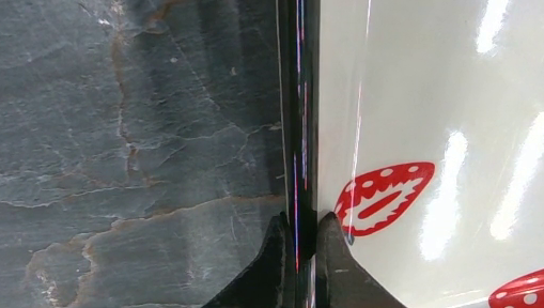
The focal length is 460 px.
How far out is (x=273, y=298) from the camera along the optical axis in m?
0.084

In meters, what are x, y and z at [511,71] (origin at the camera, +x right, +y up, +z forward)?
(0.072, 0.025, 0.133)

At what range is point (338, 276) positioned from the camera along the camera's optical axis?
0.308ft

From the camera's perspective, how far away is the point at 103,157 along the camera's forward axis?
0.133m

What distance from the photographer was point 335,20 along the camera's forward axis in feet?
0.379

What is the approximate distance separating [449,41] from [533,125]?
5.2cm

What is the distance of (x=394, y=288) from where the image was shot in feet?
0.639

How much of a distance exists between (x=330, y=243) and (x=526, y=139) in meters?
0.086

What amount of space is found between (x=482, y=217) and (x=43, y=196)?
154 millimetres

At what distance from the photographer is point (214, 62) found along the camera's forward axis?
0.119 meters

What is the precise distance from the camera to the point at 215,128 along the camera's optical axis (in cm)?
13.3

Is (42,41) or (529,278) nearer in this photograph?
(42,41)

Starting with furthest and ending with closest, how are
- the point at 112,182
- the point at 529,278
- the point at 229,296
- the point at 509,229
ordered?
the point at 529,278
the point at 509,229
the point at 112,182
the point at 229,296

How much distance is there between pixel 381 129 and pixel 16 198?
0.353 ft

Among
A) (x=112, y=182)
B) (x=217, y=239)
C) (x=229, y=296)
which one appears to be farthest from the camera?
(x=217, y=239)

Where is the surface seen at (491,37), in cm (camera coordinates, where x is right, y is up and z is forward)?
(6.1, 3.2, 12.5)

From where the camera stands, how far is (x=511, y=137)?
0.151 meters

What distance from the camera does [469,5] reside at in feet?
0.386

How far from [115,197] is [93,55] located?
47 mm

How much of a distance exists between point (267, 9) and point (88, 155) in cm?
6.4

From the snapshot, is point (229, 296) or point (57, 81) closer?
point (229, 296)

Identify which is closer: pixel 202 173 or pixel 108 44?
pixel 108 44

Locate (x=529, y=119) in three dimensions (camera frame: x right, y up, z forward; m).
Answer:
(0.086, 0.012, 0.147)
